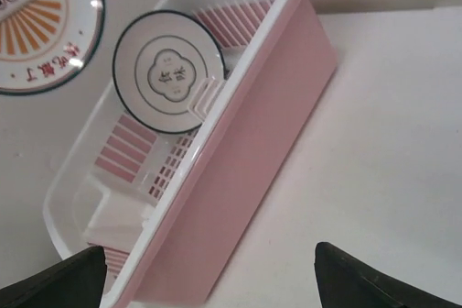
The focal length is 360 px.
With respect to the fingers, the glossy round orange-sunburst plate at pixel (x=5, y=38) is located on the left.
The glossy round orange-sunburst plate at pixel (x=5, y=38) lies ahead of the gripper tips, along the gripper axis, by 26.6 centimetres.
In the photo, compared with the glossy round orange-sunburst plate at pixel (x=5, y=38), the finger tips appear lower.
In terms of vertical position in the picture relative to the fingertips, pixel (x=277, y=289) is further down.
